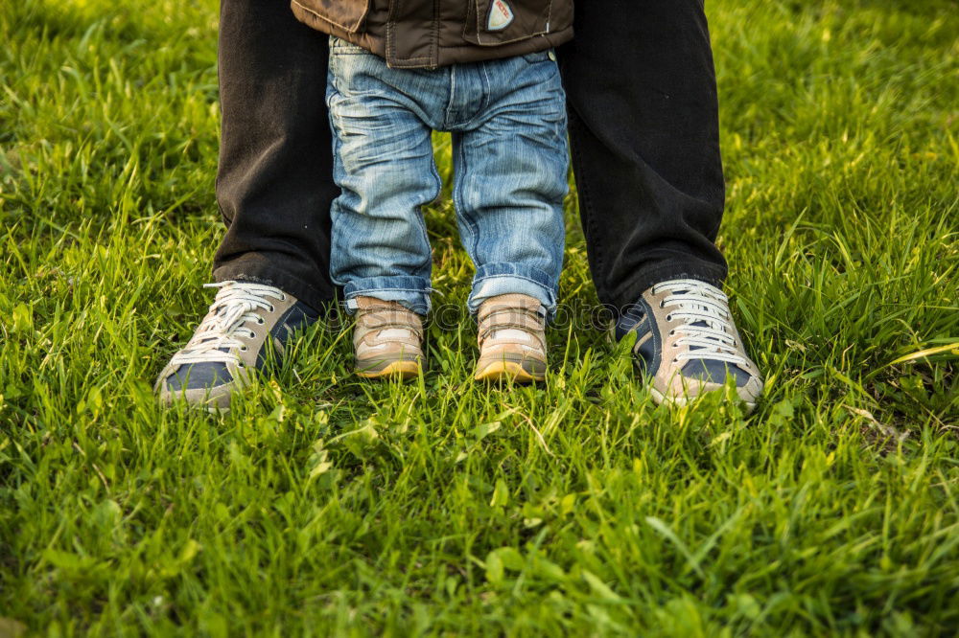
Operator: Where along the depth axis is the adult sneaker at <231, 344>, counting from the camera?
Robot: About 1.39 meters
Operator: What size is the rolled jeans cuff at <513, 284> along its longest edge?
Robot: About 0.10 meters
Operator: Jaw opening for the adult sneaker at <231, 344>?
Robot: About 0.11 meters
